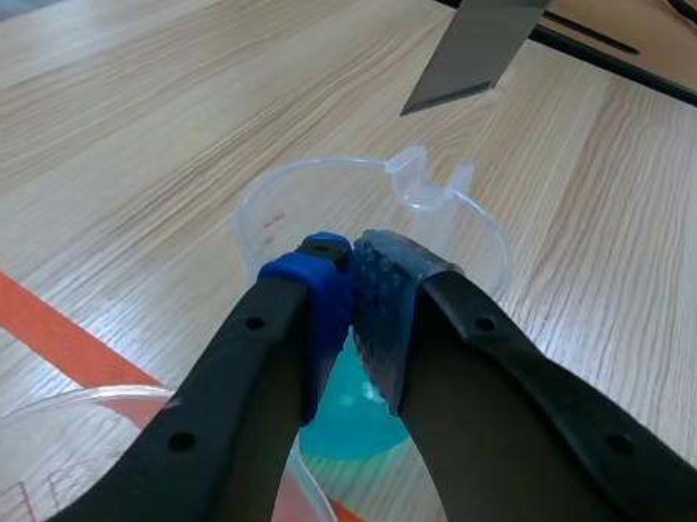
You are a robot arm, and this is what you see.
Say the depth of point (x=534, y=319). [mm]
It's roughly 328 mm from the lens.
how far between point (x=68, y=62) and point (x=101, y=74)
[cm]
Just about 2.6 cm.
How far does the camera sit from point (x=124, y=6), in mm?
Approximately 470 mm.
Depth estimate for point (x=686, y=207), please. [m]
It's about 0.450 m away.
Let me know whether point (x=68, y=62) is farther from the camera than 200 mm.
yes
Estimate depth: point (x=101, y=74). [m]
0.395 m or so.
